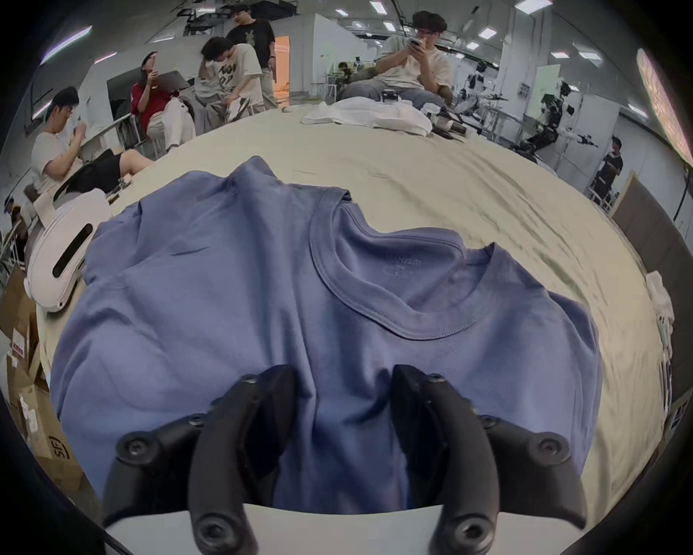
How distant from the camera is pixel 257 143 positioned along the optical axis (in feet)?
1.09

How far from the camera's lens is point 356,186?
0.22 meters

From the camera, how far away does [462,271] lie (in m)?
0.17

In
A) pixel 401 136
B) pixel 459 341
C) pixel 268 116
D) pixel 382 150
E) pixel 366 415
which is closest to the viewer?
pixel 366 415

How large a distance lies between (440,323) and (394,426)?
82 millimetres

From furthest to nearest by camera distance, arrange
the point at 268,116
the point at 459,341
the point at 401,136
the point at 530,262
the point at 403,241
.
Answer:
the point at 268,116
the point at 401,136
the point at 530,262
the point at 403,241
the point at 459,341

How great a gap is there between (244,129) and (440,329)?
62.2 centimetres

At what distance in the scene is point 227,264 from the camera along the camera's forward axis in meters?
0.16

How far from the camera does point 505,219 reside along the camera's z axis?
0.21 m

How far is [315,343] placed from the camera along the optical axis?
0.11 meters

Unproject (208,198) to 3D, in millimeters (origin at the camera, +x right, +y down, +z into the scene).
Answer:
(-142, -82, 178)

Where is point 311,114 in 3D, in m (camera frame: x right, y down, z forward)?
(-0.093, -0.442, 0.460)

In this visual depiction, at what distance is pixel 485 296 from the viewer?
158mm

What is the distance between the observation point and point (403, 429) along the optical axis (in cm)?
9.1

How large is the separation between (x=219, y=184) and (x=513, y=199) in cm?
41.7

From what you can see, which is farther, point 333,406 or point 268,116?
point 268,116

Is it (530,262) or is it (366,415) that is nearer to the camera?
(366,415)

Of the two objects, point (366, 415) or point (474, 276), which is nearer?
point (366, 415)

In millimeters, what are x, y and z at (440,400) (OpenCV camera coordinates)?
(41, 53, 76)

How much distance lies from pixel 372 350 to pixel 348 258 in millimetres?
65

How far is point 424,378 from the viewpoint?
0.322 ft

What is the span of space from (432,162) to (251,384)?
376mm

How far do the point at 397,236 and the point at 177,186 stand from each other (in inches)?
8.91
